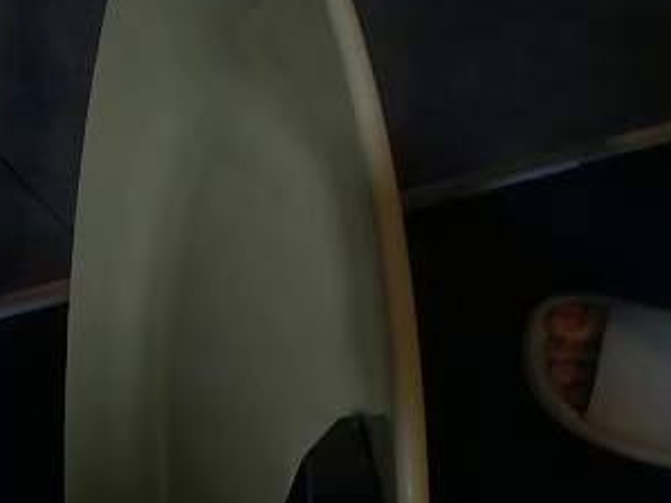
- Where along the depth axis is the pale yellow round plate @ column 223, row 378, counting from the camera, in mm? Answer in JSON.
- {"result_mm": 174}
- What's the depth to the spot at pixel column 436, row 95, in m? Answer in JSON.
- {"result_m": 0.487}
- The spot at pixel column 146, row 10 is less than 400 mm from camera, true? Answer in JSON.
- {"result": true}
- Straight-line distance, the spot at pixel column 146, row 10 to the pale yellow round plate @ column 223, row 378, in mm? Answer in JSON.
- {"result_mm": 70}
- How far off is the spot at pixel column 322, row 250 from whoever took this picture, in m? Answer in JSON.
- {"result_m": 0.127}
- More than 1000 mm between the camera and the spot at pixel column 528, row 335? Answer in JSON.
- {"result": false}
